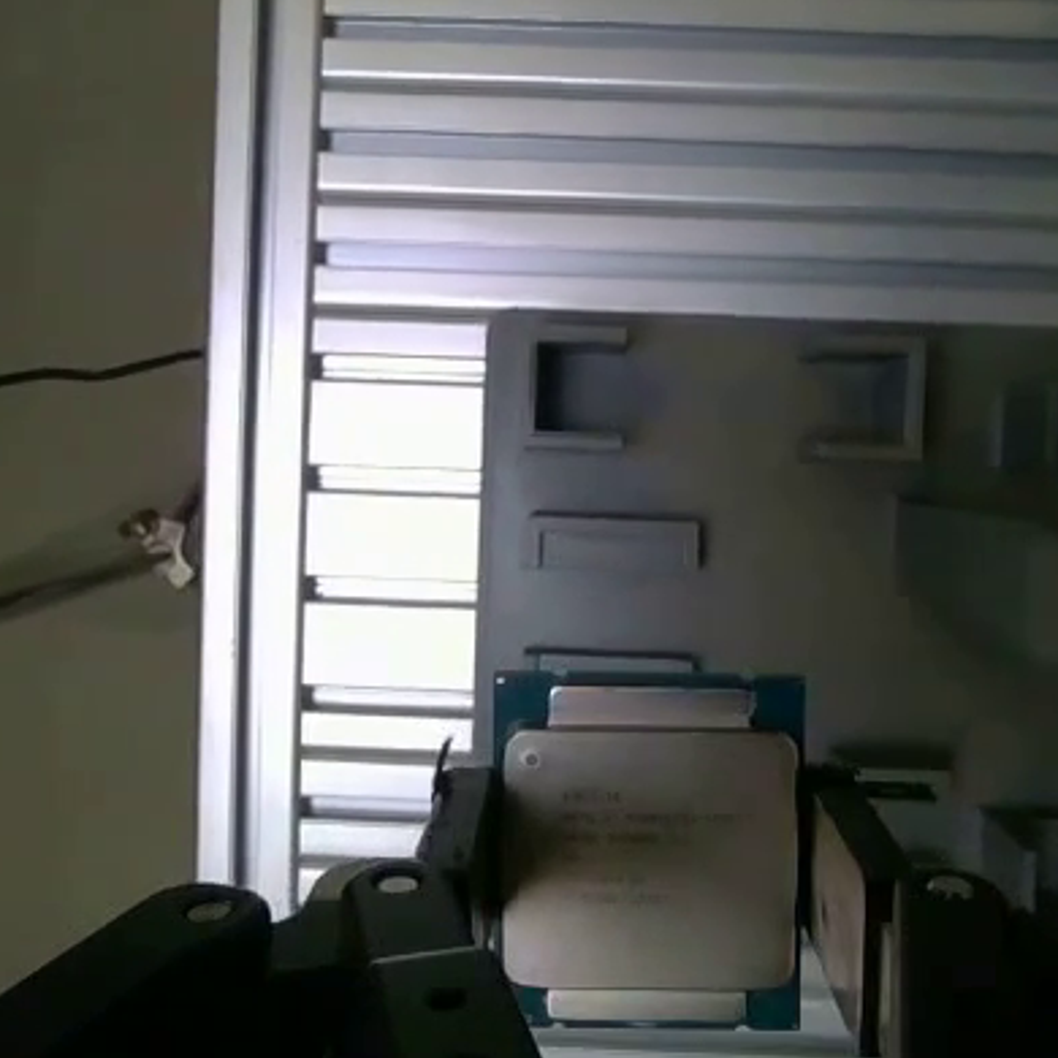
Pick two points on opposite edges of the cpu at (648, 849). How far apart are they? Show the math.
Actual span ≈ 5.1 cm
Endpoints: (648, 676), (648, 1026)
Span in pixels = 1026 − 676 = 350 px
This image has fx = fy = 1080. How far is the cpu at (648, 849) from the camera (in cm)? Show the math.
Depth = focal length × actual span ÷ span in pixels = 1080 × 5.1 ÷ 350 = 15.7 cm
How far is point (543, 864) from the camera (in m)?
0.16
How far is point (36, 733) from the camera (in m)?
1.23
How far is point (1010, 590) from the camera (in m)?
0.25
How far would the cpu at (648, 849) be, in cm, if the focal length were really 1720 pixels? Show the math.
Depth = focal length × actual span ÷ span in pixels = 1720 × 5.1 ÷ 350 = 25.1 cm
